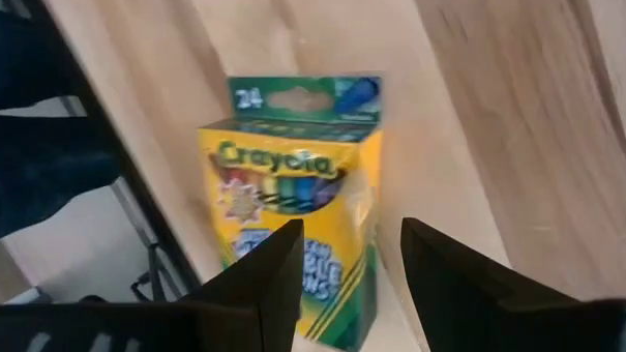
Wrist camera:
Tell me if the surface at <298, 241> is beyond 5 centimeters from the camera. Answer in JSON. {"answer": true}
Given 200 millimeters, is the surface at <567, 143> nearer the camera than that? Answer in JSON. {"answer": true}
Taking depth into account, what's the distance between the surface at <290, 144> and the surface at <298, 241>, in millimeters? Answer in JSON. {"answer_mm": 46}
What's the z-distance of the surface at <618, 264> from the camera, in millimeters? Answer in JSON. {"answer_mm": 112}
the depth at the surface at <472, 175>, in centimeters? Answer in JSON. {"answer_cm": 12.3}
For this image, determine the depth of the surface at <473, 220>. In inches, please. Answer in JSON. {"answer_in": 5.1}
